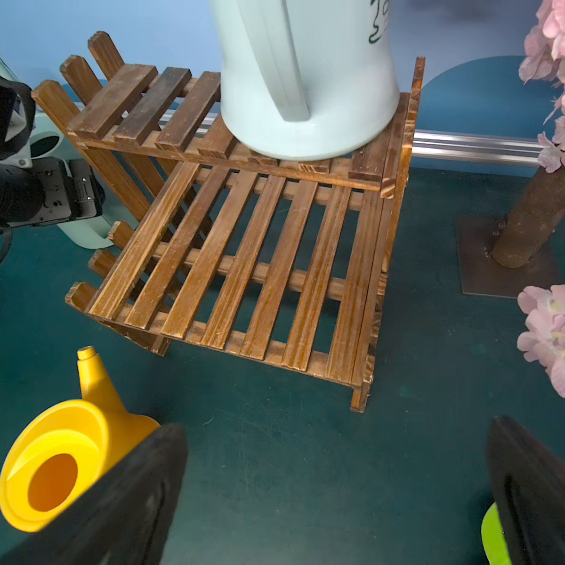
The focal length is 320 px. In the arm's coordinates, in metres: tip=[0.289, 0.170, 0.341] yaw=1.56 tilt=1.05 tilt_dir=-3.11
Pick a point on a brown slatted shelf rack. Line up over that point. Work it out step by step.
Brown slatted shelf rack: pixel (250, 246)
Where the gripper would land: (346, 482)
Error right in the picture ≈ -0.100 m
Error up in the picture ≈ 0.208 m
Picture right, in the arm's axes = (cos(yaw), sin(yaw)) = (cos(1.56), sin(1.56)) = (0.011, 1.000)
Picture up, in the arm's axes = (-sin(yaw), cos(yaw)) = (-1.000, 0.011)
Move = error right · picture right + error up · picture up = -0.100 · (0.011, 1.000) + 0.208 · (-1.000, 0.011) = (-0.209, -0.098) m
Target = tip + move = (0.289, 0.170) + (-0.209, -0.098) = (0.080, 0.072) m
Length of the move = √((-0.209)² + (-0.098)²) = 0.231 m
Lined up before the move (within 0.02 m)? 0.231 ≥ 0.02, so no
